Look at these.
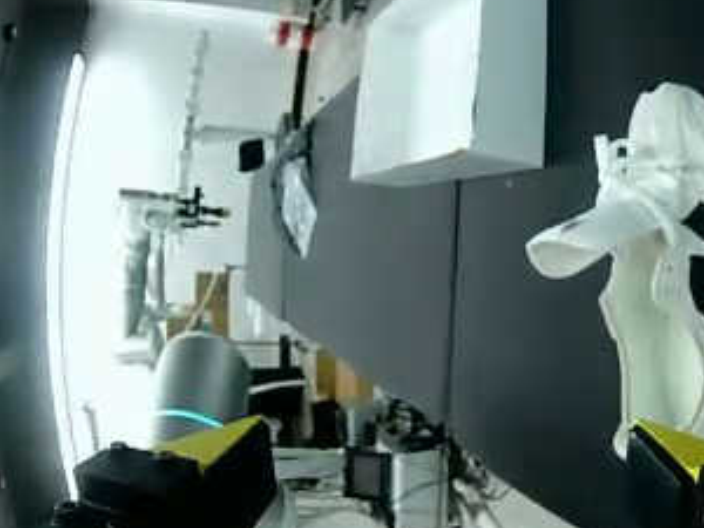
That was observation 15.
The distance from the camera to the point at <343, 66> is 377.9 cm.
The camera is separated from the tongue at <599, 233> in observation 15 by 26.9 cm.
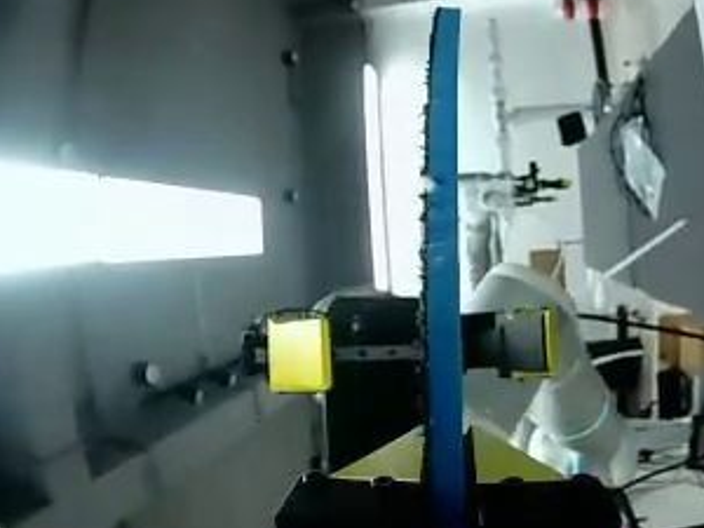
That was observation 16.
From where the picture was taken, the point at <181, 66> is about 303.0 cm away.
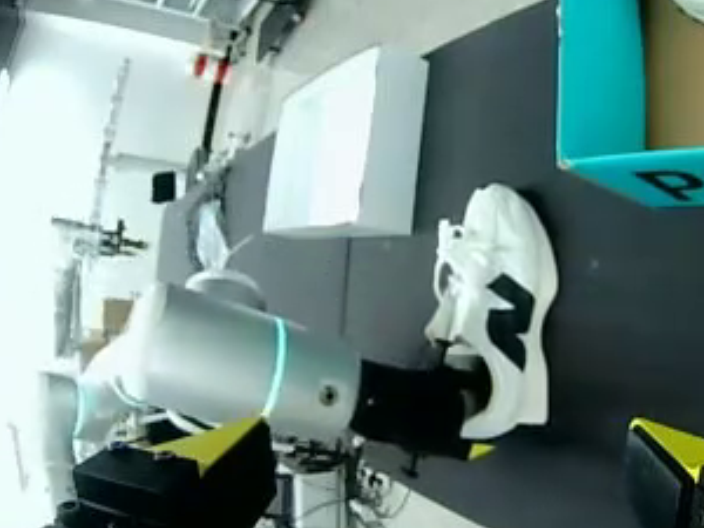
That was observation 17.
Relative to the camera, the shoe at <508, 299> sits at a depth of 50.7 cm.
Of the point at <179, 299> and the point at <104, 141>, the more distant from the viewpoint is the point at <104, 141>.
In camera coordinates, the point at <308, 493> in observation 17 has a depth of 208.1 cm.
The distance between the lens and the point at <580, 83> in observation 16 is 411.6 cm.
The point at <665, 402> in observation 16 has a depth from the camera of 197.9 cm.
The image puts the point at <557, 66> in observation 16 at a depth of 416.2 cm.
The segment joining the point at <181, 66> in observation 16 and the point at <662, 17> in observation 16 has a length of 323.9 cm.
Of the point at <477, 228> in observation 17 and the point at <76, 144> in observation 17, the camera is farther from the point at <76, 144> in observation 17.
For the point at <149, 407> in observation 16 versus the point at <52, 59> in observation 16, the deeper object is the point at <149, 407> in observation 16.
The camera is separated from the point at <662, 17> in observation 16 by 252.5 cm.
